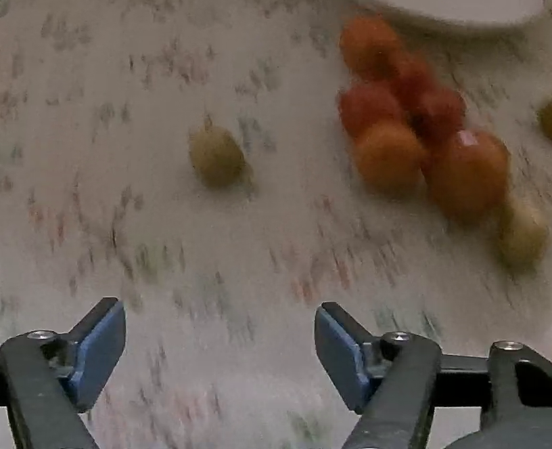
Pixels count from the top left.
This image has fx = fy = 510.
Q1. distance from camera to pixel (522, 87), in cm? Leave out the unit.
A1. 28.7

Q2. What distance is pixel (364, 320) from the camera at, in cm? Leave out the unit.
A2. 20.2

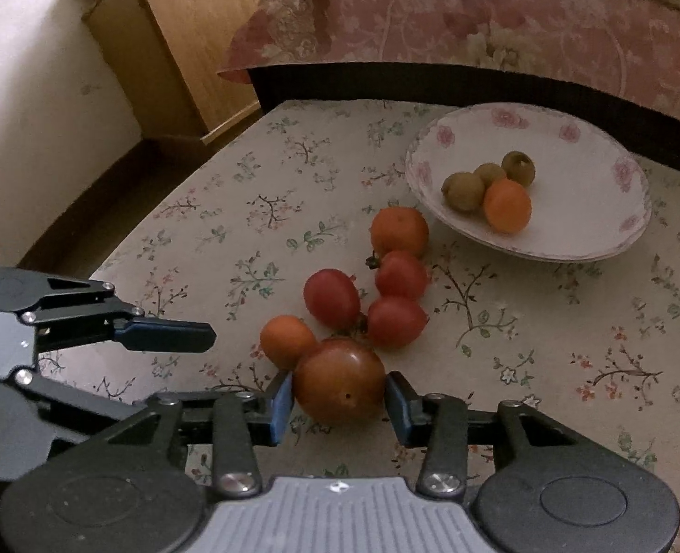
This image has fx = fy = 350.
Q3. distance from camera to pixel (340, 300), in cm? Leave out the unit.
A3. 18.5

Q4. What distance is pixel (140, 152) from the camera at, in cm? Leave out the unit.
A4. 101.0

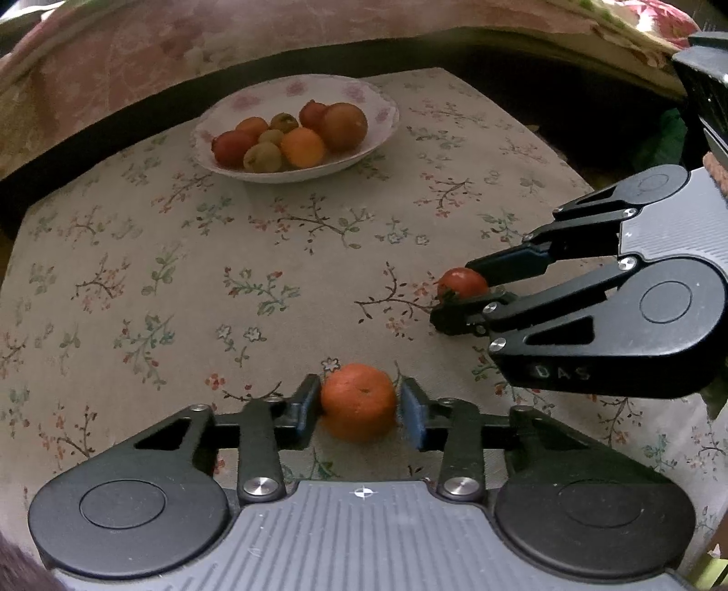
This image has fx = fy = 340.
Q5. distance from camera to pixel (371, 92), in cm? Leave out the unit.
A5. 27.7

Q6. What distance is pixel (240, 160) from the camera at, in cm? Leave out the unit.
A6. 23.3

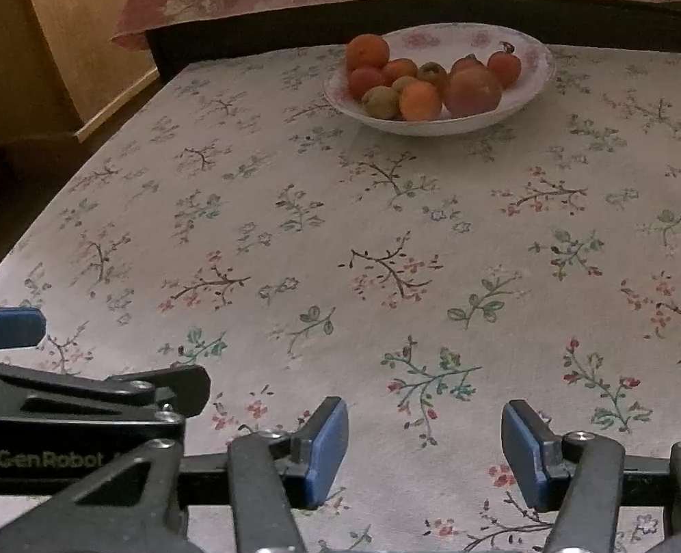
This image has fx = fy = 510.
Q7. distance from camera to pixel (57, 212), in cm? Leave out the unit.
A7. 41.0

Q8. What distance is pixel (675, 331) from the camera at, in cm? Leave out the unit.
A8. 20.6

